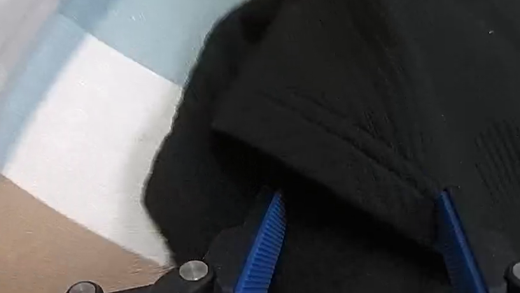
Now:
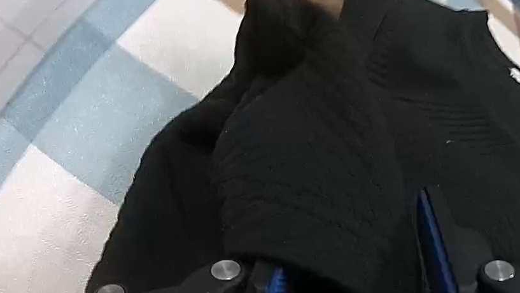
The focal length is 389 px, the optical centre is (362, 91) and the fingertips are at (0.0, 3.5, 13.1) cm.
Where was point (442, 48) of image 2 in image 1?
out of view
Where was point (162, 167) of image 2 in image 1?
[223, 50]
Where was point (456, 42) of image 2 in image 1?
out of view
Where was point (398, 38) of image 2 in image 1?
out of view
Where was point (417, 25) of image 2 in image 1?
out of view
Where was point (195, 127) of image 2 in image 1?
[252, 14]
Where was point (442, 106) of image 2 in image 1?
[468, 14]
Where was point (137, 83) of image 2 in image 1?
out of view
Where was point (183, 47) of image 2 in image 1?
out of view
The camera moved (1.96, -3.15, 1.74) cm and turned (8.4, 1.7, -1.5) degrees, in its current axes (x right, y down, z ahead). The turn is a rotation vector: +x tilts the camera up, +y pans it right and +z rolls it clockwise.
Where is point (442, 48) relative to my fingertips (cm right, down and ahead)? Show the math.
Match in image 1: out of view, so can't triangulate
Depth by eye ≈ 33.9 cm
Right of the camera = (x − centre x) × depth ÷ focal length = (442 − 362) × 33.9 ÷ 389 = 7.0 cm
Down from the camera = (y − centre y) × depth ÷ focal length = (48 − 91) × 33.9 ÷ 389 = -3.7 cm
From the fingertips = (right, down, depth) − fingertips = (7.0, -3.7, 33.9) − (0.0, 3.5, 13.1) = (7.0, -7.2, 20.8) cm
Between the fingers? no
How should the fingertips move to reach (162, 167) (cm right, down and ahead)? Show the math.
Match in image 1: (223, 50)
Lens distortion: too large to triangulate
Depth by eye ≈ 13.9 cm
Right of the camera ≈ -8.0 cm
Down from the camera ≈ 3.1 cm
From the fingertips = (right, down, depth) − fingertips = (-8.0, 3.1, 13.9) − (0.0, 3.5, 13.1) = (-8.0, -0.4, 0.8) cm
Between the fingers? no
